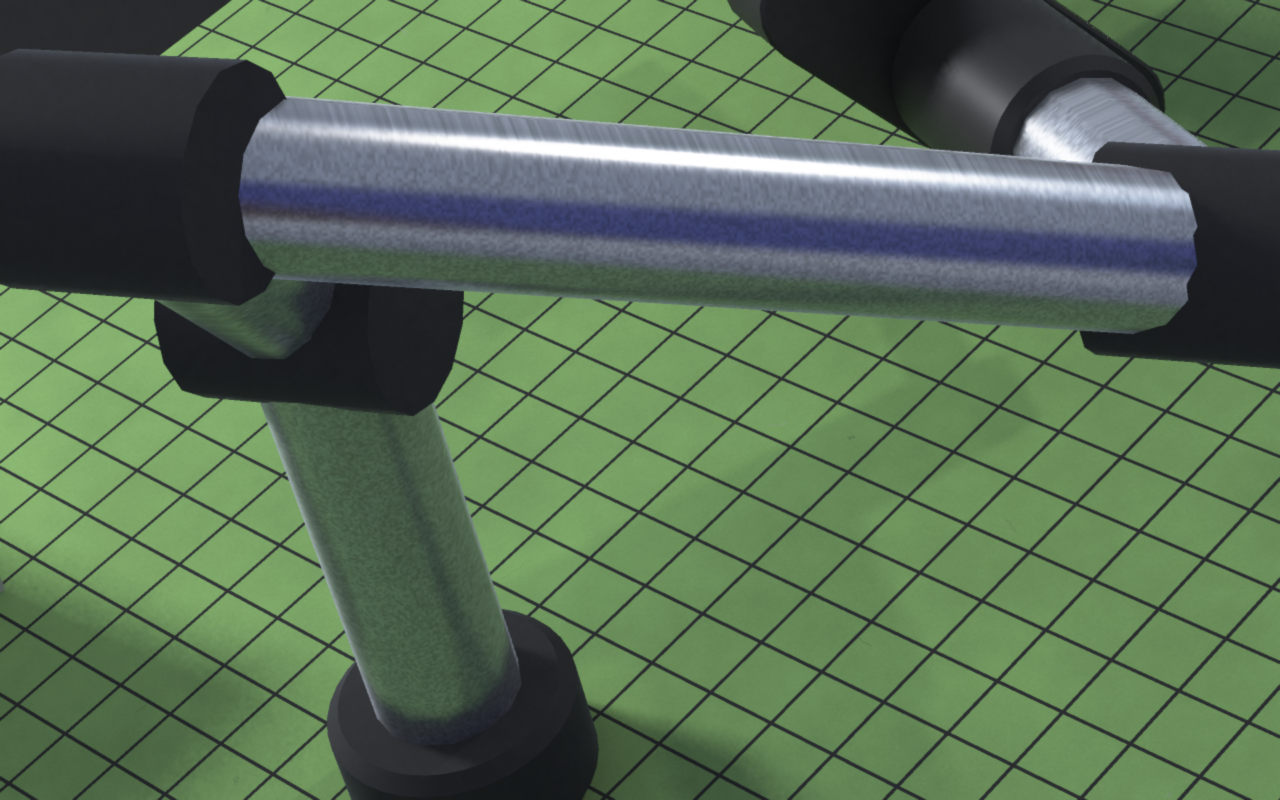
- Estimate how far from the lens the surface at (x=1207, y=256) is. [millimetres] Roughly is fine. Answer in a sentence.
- It's roughly 811 mm from the lens.
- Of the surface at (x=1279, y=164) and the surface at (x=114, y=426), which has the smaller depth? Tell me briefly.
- The surface at (x=1279, y=164), I think.
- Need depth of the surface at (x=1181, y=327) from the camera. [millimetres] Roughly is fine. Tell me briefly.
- Somewhere near 820 mm.
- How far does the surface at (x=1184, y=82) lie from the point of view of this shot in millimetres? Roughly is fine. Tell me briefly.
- Around 1102 mm.
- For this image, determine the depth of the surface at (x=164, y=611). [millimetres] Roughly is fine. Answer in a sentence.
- It's about 1015 mm away.
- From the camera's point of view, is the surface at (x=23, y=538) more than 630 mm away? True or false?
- true
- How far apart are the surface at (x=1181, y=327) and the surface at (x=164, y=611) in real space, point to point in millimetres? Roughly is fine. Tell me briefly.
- About 340 mm, straight-line.
